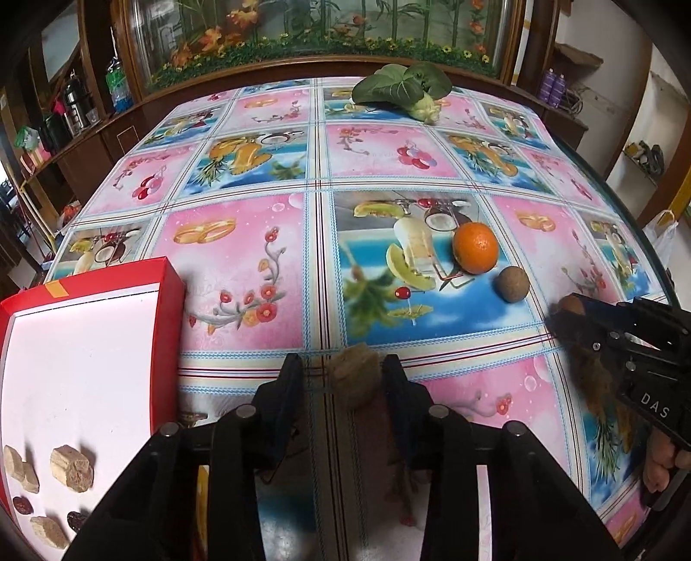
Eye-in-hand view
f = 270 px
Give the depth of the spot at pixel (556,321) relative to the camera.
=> Roughly 13.9 cm from the viewpoint.
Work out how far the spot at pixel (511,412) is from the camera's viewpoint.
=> Maybe 11.1 cm.
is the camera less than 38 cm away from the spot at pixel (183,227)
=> yes
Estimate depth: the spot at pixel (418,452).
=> Close to 6.5 cm.
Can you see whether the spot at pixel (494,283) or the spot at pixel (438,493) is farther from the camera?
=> The spot at pixel (494,283) is farther.
